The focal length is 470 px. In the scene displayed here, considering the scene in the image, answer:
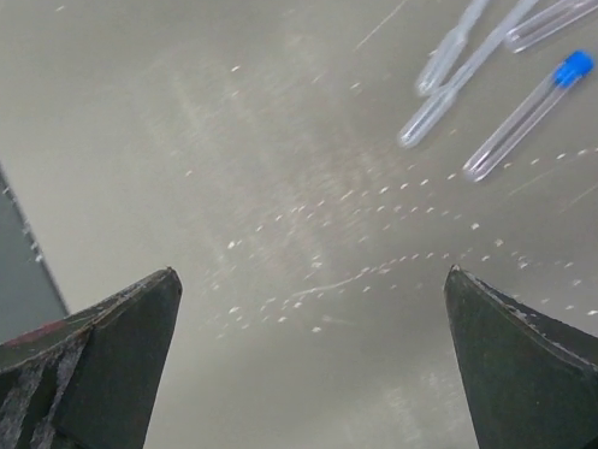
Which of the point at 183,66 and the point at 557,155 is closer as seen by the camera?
the point at 557,155

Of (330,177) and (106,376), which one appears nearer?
(106,376)

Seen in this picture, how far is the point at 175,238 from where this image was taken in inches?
12.42

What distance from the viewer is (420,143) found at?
0.879ft

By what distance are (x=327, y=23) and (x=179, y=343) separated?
22.5cm

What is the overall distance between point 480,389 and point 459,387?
16.6cm

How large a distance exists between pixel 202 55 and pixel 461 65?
0.161 meters

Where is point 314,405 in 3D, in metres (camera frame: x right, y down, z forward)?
(0.010, 0.111, 0.292)

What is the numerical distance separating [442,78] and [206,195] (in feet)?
0.530

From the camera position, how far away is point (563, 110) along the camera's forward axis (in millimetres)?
245

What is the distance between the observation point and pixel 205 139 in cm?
30.7

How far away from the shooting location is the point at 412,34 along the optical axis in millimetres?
267

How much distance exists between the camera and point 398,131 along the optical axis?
0.271 meters

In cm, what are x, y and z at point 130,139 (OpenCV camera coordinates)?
(-11.3, -5.8, 32.3)

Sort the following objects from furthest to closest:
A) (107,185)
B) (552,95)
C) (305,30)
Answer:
(107,185) > (305,30) > (552,95)

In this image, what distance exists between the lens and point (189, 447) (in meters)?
0.318

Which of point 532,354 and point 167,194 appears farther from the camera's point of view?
point 167,194

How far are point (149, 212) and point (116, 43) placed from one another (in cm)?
11.7

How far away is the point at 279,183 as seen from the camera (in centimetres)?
29.3

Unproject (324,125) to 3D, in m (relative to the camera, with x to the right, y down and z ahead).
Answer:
(0.015, -0.060, 0.284)

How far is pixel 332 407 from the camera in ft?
0.948

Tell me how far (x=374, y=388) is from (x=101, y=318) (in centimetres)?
21.3

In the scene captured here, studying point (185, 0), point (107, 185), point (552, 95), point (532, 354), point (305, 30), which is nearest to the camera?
point (532, 354)
